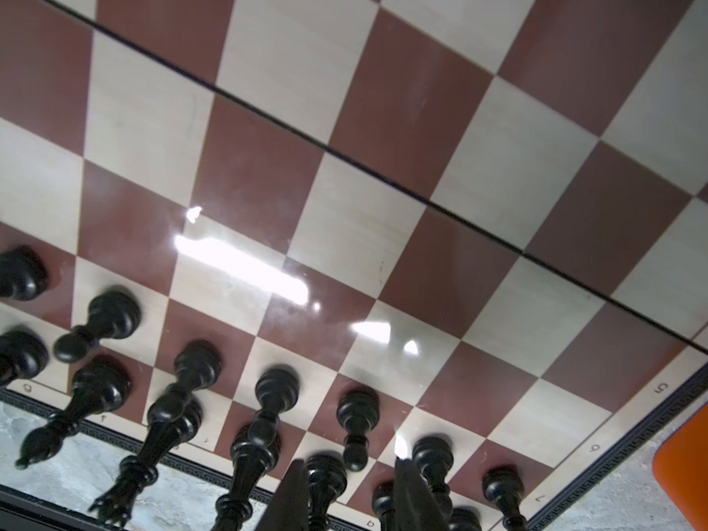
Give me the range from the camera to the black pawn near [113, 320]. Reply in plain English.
Looks like 106mm.
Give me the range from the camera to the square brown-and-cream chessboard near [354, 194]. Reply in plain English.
Looks like 93mm.
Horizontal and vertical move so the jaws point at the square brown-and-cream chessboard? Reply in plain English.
Shift it 3mm right and 68mm up.
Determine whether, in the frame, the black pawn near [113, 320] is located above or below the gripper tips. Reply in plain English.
In the frame, the black pawn near [113, 320] is above the gripper tips.
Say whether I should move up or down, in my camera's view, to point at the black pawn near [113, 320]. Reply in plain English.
Camera frame says up.
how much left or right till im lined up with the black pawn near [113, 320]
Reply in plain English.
It comes to 75mm left.
